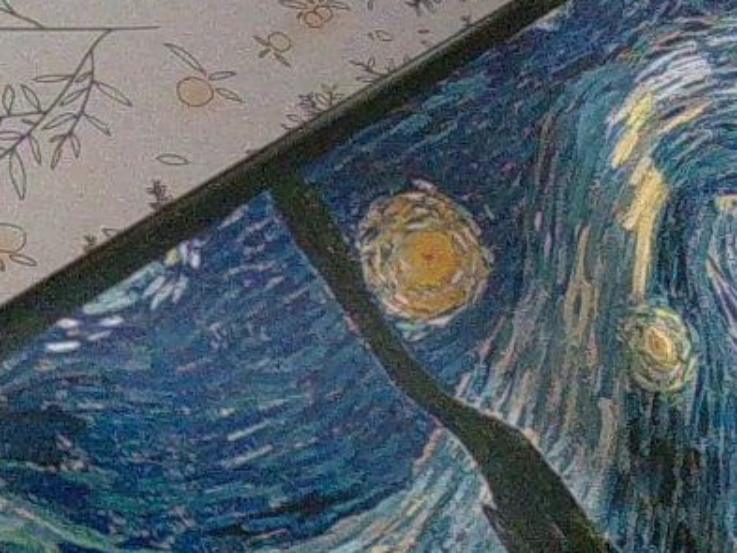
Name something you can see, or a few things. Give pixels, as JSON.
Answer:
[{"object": "painted lid", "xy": [490, 225]}]

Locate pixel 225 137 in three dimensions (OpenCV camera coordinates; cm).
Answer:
(-3.4, -3.3, 17.6)

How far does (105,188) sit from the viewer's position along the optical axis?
16.2 centimetres

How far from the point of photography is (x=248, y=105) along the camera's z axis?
181mm

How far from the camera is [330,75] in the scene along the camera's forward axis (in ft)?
0.63

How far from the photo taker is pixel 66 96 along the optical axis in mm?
164

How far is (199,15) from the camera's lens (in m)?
0.18

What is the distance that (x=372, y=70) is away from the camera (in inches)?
7.81

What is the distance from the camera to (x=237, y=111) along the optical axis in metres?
0.18

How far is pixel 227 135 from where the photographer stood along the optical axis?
177mm
